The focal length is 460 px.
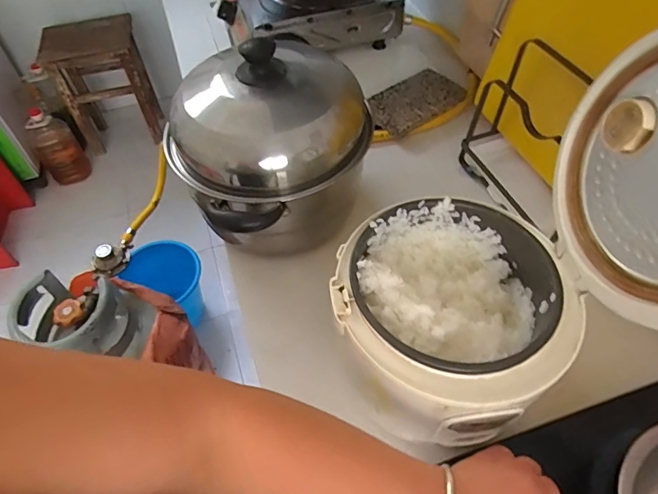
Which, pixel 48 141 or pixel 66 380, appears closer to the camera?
pixel 66 380

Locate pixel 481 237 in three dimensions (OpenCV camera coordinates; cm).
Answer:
(17.8, -1.1, 55.4)

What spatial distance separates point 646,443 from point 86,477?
1.574 feet

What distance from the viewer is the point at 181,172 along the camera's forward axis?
620 millimetres

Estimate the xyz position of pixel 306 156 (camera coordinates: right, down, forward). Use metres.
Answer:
(-0.029, -0.111, 0.565)

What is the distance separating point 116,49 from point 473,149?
1496 mm

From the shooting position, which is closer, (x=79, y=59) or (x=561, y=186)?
(x=561, y=186)

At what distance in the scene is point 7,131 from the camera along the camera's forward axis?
1.577 meters

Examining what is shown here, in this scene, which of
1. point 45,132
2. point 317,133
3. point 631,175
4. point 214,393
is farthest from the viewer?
point 45,132

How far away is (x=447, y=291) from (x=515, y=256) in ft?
0.286

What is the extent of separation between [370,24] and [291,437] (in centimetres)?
92.0

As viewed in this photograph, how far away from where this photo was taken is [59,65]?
1.702 metres

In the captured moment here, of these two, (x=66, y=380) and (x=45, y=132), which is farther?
(x=45, y=132)

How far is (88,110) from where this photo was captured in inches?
74.01

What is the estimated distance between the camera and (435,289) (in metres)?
0.524

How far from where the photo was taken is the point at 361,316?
1.519 feet

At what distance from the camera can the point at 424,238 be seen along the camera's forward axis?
56.6cm

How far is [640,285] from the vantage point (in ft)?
1.379

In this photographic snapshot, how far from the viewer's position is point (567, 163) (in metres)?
0.493

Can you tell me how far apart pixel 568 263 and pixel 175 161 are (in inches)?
19.58

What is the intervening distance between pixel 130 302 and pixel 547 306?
2.835 ft

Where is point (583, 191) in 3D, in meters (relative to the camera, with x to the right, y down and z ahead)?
(0.257, -0.056, 0.484)

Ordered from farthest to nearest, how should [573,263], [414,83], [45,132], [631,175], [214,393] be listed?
[45,132] > [414,83] > [573,263] > [631,175] > [214,393]
